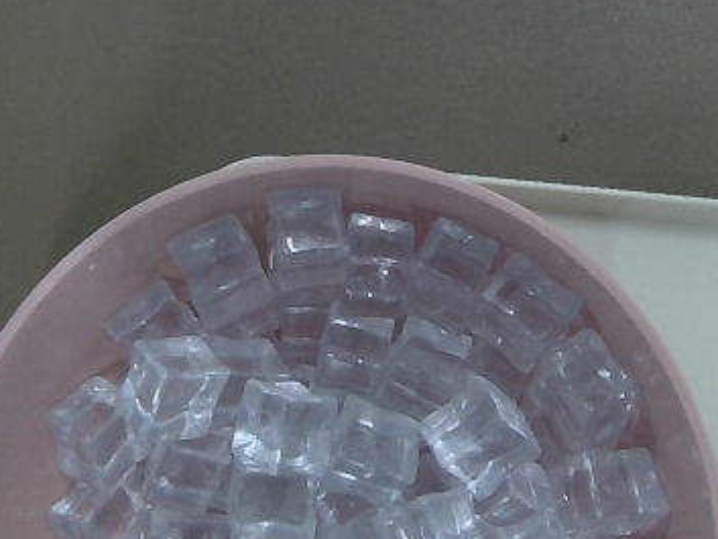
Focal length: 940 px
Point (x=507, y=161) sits 0.34 meters from the camera.
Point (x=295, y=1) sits 0.35 meters from the camera.
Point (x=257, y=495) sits 0.28 meters from the camera.
